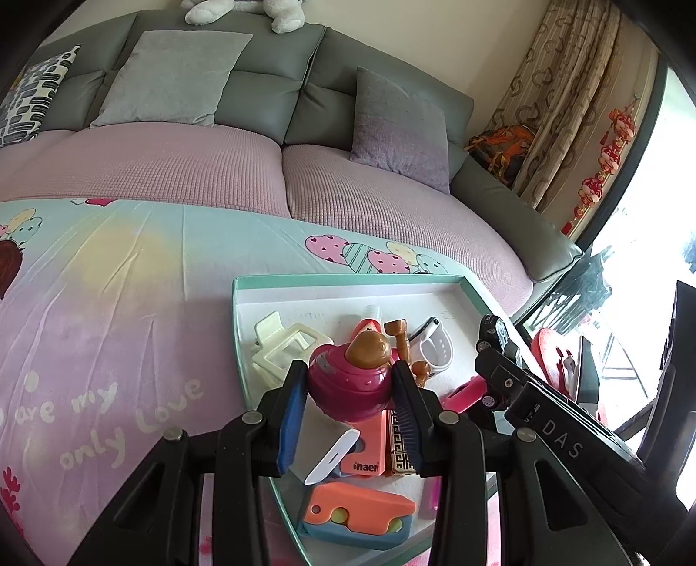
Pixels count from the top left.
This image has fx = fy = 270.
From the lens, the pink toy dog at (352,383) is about 9.9 cm away.
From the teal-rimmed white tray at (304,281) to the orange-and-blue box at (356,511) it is 18.4 cm.
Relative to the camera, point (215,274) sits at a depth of 22.9 cm.
